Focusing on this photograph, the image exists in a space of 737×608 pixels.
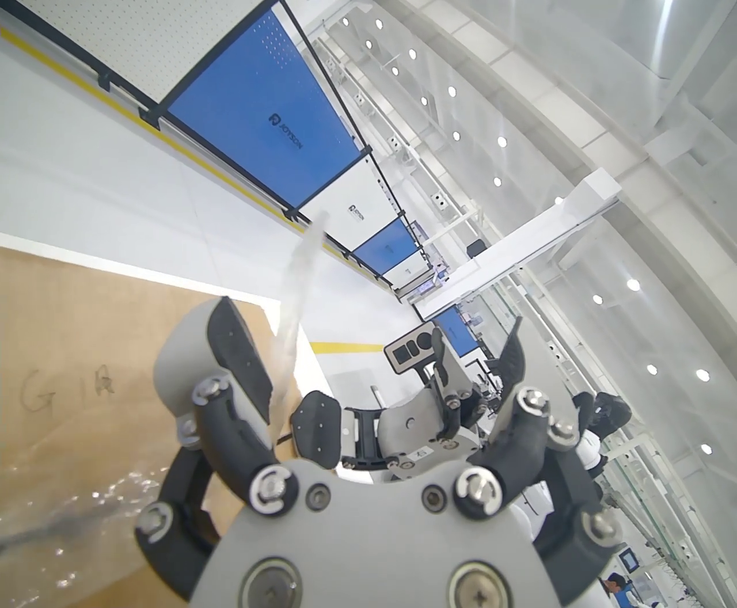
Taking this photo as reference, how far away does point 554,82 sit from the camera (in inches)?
170.97

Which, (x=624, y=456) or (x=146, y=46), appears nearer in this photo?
(x=146, y=46)

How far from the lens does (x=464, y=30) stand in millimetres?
4698

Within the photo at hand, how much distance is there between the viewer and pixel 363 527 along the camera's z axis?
51 millimetres

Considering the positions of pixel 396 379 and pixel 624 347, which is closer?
pixel 396 379

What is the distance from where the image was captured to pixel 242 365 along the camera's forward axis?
0.284ft

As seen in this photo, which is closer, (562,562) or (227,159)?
(562,562)

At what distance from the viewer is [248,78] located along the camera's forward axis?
177.3 centimetres

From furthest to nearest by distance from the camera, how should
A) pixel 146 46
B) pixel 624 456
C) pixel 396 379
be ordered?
pixel 624 456, pixel 396 379, pixel 146 46

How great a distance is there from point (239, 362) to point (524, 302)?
7362 millimetres

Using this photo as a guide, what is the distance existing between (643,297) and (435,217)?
170.71 inches

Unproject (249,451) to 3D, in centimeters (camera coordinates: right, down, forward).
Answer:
(-3.0, 3.5, 6.4)

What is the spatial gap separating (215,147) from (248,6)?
3.108 feet

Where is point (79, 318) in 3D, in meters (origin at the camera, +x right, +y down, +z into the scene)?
(-0.139, 0.007, 0.120)

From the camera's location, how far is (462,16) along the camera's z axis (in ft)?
15.479

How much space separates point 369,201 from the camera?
345.7cm

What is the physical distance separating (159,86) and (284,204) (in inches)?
54.96

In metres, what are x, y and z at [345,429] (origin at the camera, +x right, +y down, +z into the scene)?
(-0.024, 0.098, 0.213)

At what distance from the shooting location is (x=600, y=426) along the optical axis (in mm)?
1445

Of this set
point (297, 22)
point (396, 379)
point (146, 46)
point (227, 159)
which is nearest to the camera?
point (146, 46)

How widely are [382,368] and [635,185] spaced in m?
4.822

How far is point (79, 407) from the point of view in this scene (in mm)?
103

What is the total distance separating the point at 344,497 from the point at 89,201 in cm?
161.8
